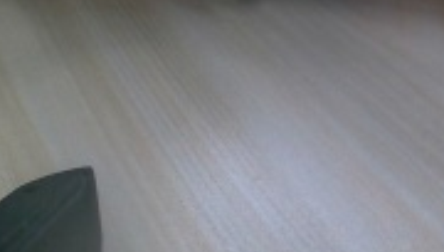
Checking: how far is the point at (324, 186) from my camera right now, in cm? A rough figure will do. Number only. 16
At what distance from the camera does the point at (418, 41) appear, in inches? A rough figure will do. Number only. 7
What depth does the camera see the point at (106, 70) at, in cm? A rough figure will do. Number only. 20
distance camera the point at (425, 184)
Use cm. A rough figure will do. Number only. 15
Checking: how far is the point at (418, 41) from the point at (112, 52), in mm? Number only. 113
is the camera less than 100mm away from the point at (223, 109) no
